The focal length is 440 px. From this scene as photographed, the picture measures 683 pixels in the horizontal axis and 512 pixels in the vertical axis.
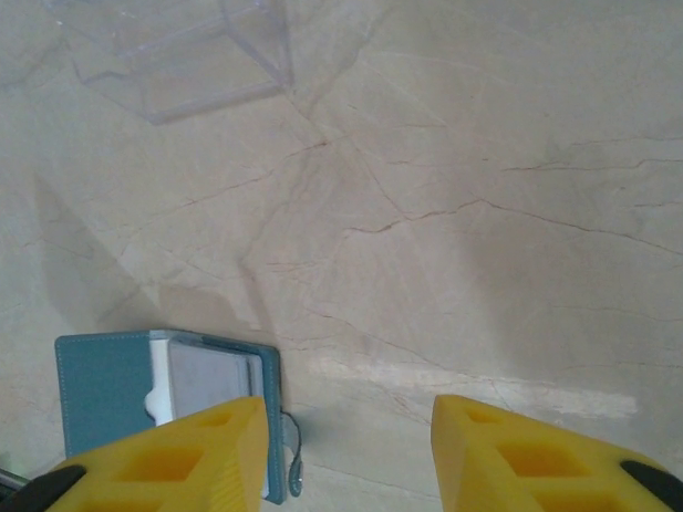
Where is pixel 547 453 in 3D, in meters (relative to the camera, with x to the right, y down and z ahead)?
(0.033, 0.032, 0.069)

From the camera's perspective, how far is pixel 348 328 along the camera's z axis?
0.769 feet

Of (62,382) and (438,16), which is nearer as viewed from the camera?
(438,16)

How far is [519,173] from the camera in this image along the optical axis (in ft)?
0.60

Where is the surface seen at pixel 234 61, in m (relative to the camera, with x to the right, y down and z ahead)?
(-0.059, -0.107, 0.237)

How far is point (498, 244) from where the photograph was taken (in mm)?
193

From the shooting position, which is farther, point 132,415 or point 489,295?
point 132,415

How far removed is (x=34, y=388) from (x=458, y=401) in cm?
43.3

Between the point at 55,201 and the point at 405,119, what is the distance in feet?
0.91

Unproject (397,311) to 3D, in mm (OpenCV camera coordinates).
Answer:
(28, 28, 220)

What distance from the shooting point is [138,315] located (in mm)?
308

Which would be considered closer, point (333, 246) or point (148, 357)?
point (333, 246)

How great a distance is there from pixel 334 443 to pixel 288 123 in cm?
18.2

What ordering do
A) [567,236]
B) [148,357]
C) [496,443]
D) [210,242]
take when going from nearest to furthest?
[496,443] → [567,236] → [210,242] → [148,357]

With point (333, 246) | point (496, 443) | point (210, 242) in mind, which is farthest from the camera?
point (210, 242)

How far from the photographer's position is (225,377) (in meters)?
0.26

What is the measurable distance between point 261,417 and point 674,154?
173 mm

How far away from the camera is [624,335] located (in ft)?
0.58

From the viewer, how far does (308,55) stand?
218 mm

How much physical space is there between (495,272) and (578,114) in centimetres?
7.3

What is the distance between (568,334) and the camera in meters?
0.19

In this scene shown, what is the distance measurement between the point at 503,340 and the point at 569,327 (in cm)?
2.8

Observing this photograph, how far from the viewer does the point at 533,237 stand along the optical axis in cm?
18.7
